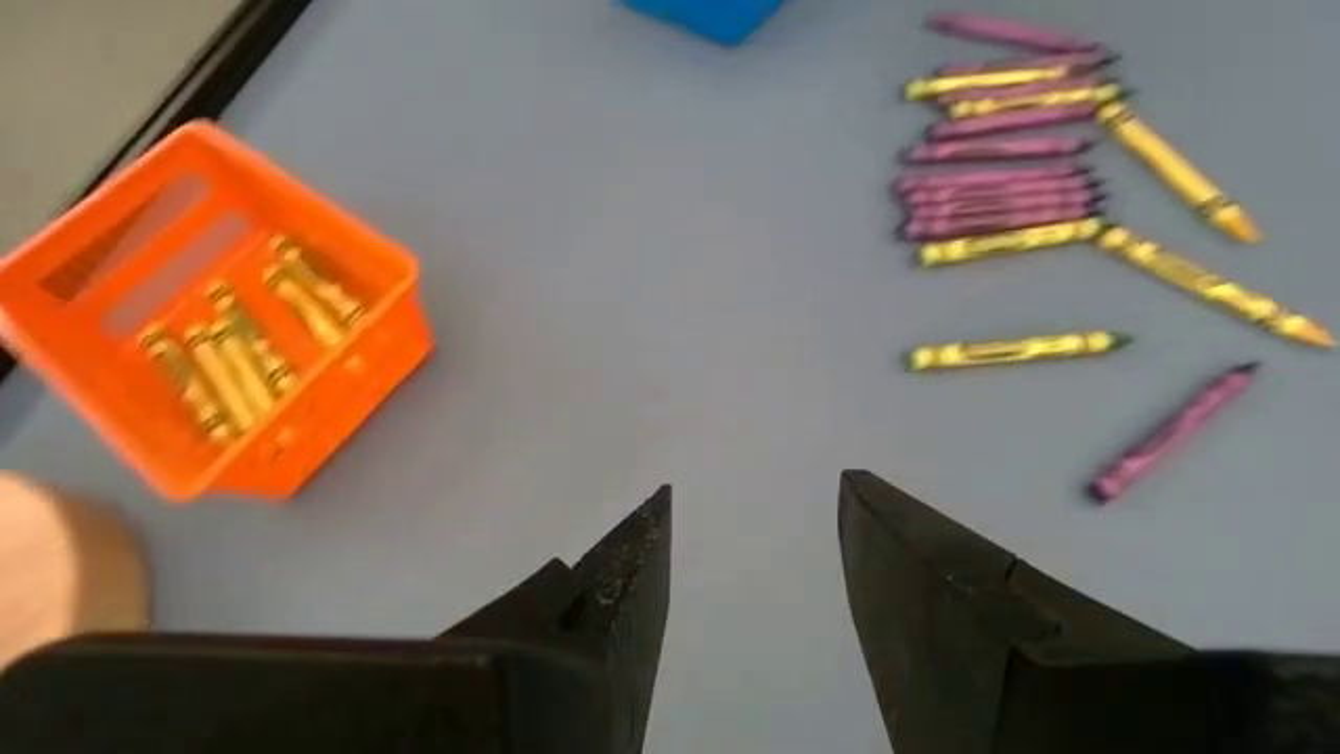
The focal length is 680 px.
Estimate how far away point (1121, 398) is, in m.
0.268
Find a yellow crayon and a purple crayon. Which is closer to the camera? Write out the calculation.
Yellow crayon: at (1179, 174), depth ≈ 30.6 cm
Purple crayon: at (1179, 428), depth ≈ 25.7 cm
Comparison: 25.7 < 30.6
Closer: purple crayon
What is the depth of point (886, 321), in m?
0.291
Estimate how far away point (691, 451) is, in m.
0.272
